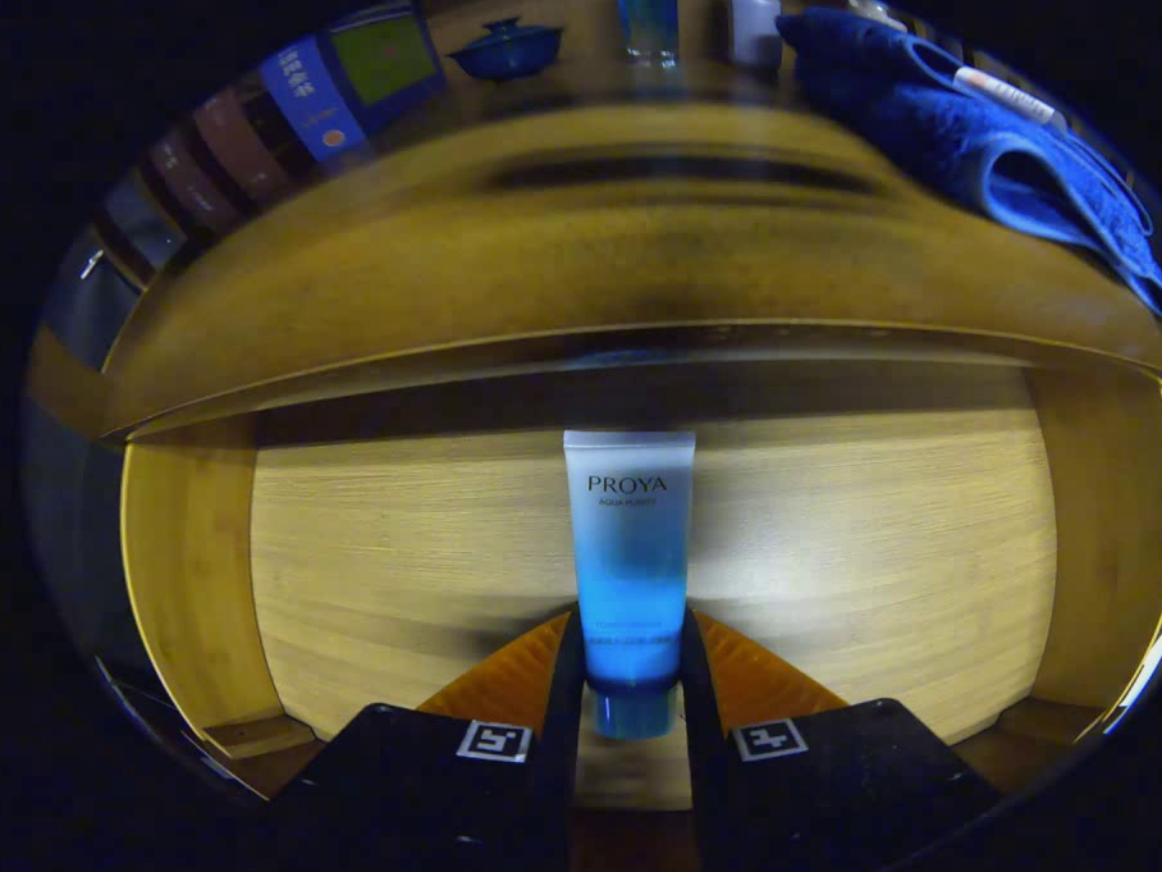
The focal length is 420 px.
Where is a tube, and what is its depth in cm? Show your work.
Position in the image: (628, 553)
Opposite edges: (577, 585), (685, 586)
Apparent span = sqrt((685 - 577)^2 + (586 - 585)^2) = 108 px
Real span ≈ 3.0 cm
Depth = focal length * real span / apparent span = 420 * 3.0 / 108 = 11.7 cm
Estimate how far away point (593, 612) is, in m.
0.114
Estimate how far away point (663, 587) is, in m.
0.111
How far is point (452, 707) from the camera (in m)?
0.075
